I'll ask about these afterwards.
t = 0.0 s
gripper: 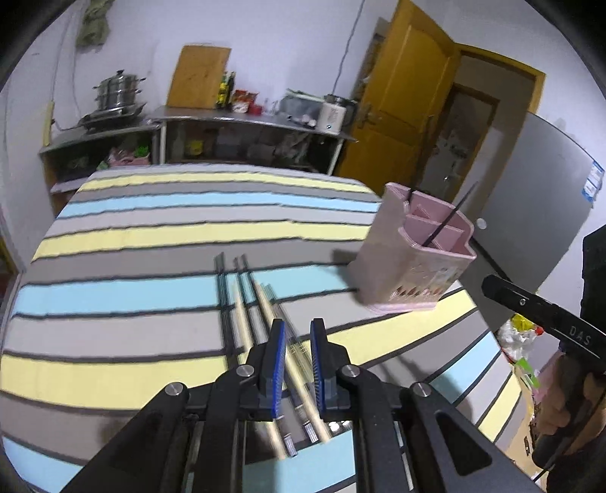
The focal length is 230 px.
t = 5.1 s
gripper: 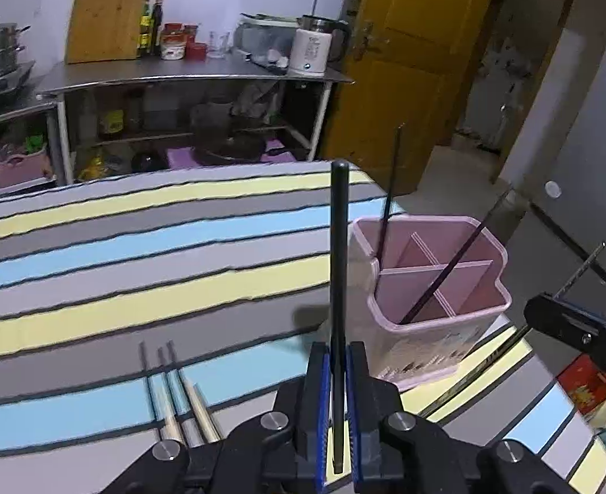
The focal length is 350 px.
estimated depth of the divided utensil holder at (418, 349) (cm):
27
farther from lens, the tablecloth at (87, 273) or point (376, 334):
tablecloth at (87, 273)
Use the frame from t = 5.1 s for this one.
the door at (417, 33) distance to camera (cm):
138
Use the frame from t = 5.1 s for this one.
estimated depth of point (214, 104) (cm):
144
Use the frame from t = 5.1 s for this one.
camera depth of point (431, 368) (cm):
32
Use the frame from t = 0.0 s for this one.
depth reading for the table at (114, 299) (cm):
19
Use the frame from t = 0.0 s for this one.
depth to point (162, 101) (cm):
99
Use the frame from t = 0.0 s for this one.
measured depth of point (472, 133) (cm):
244
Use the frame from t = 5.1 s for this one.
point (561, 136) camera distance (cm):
212
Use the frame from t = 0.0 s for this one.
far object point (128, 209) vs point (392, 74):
point (392, 74)
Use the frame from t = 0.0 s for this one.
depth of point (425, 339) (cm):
27
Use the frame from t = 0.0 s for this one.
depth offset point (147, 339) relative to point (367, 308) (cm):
-11
